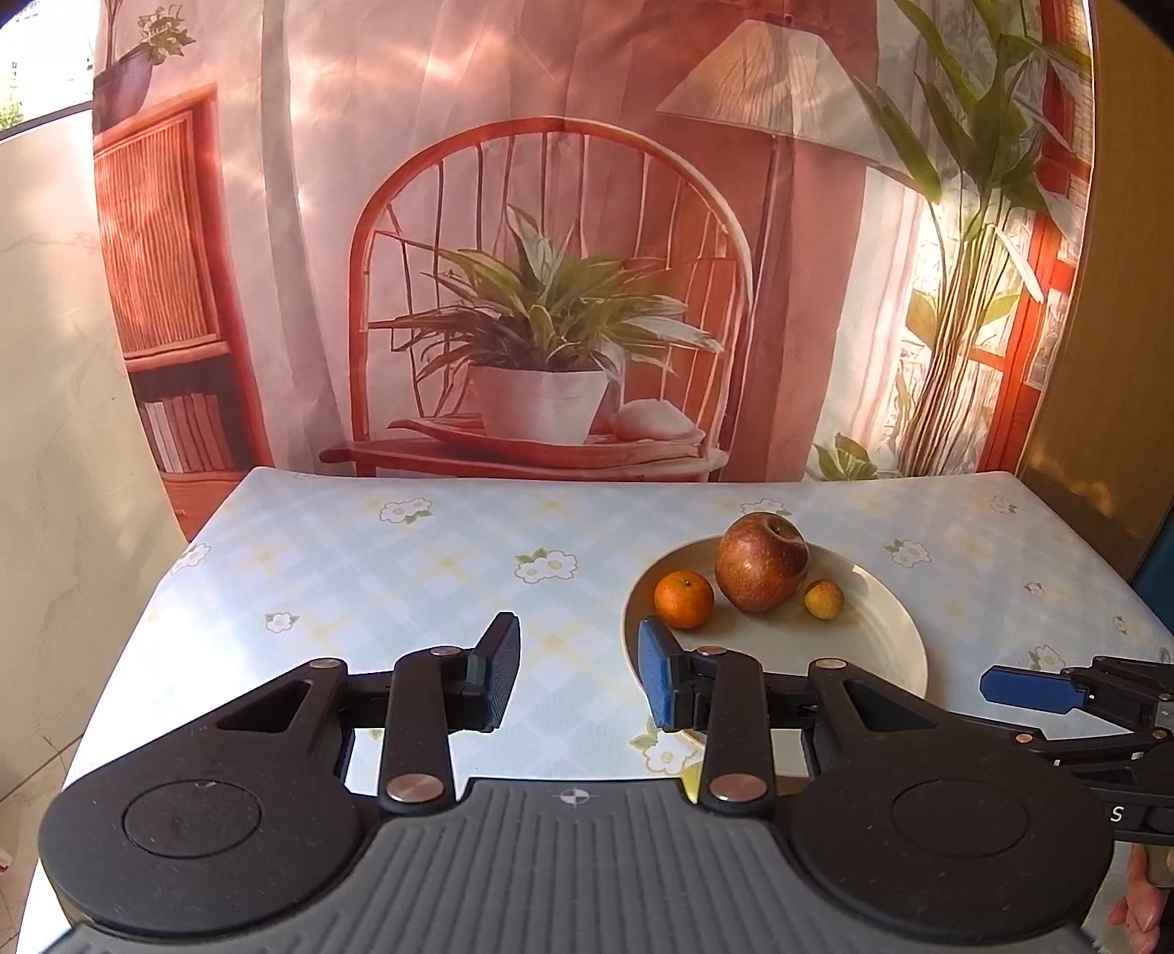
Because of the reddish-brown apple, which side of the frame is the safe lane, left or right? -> left
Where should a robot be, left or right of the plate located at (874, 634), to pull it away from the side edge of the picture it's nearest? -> left
